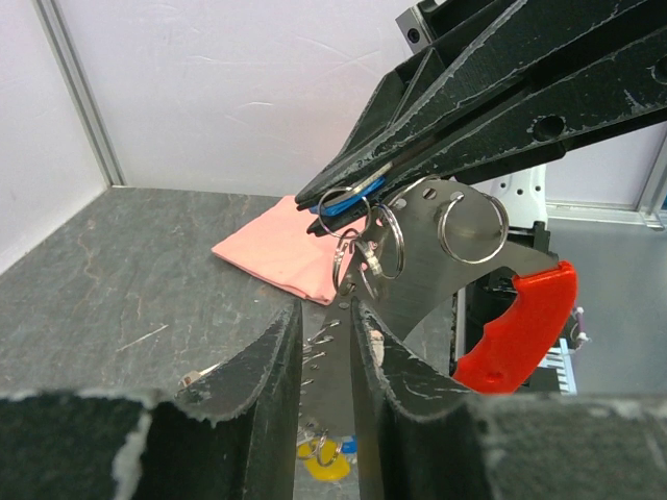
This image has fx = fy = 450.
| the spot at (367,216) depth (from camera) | 0.149 meters |
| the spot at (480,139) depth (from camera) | 0.140 meters |
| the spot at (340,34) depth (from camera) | 0.701 meters |
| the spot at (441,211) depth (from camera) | 0.146 meters |
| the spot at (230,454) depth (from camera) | 0.048 meters |
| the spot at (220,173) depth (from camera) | 0.904 meters |
